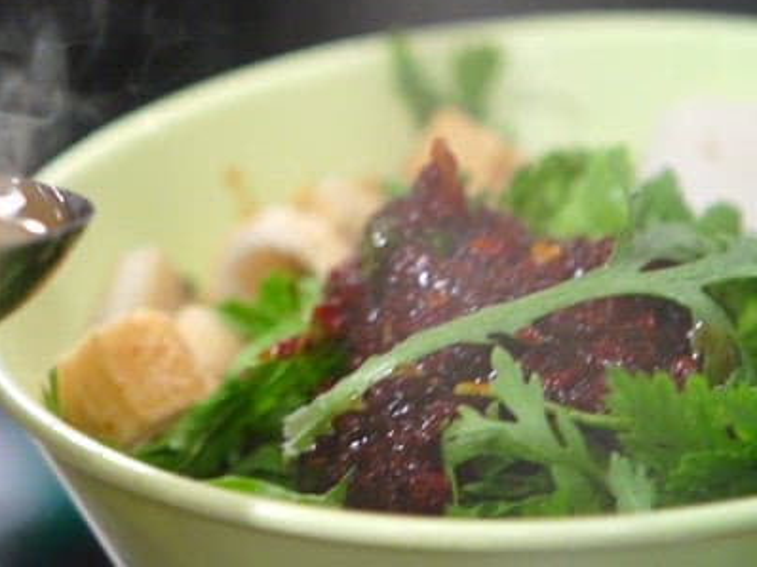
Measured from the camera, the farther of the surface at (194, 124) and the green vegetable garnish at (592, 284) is the surface at (194, 124).
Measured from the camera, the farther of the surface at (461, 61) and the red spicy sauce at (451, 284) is the surface at (461, 61).
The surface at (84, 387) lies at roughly 45 centimetres from the camera.
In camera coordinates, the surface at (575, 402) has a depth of 40 centimetres.
